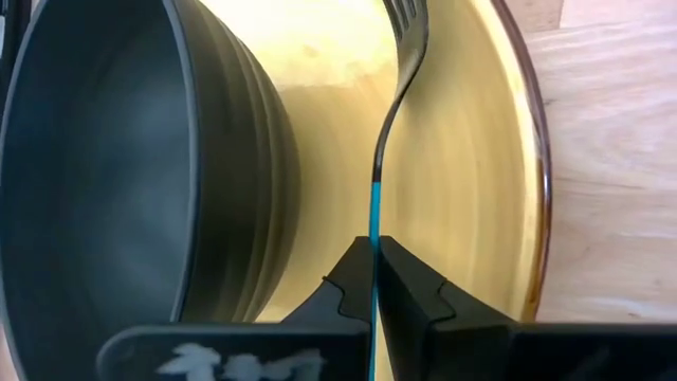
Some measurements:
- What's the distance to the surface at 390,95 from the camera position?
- 5.0in
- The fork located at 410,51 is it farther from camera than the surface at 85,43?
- nope
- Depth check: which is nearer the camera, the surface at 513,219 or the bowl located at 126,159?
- the surface at 513,219
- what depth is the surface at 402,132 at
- 4.8in
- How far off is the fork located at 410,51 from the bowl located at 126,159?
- 5.2in
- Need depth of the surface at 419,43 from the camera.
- 4.2in
